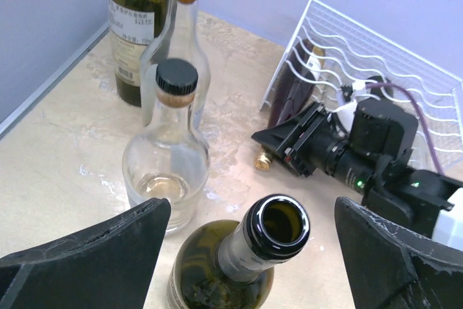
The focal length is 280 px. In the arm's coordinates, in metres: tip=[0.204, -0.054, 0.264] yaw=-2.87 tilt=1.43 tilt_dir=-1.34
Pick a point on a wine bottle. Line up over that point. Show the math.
Wine bottle: pixel (244, 248)
Going straight down, the gripper lands at: (195, 284)
Offset right in the image ~ -0.006 m (measured in the arm's xy plane; from this camera angle, the point appears right of the landing spot)
Offset up in the image ~ -0.028 m (measured in the arm's xy plane; from this camera angle, the point appears above the landing spot)
Image right, in the arm's axes = (cos(yaw), sin(yaw)) = (cos(-2.87), sin(-2.87)) = (-0.963, -0.268)
Image up, in the arm's axes = (-sin(yaw), cos(yaw)) = (0.268, -0.963)
Move = offset right * image right + offset up * image up = -0.006 * (-0.963, -0.268) + (-0.028) * (0.268, -0.963) = (-0.002, 0.029) m
Target = tip + move = (0.204, -0.054) + (-0.002, 0.029) = (0.202, -0.025) m
Length of the move = sqrt((-0.002)**2 + 0.029**2) = 0.029 m
Lined up before moving (within 0.02 m)? 0.029 >= 0.02, so no
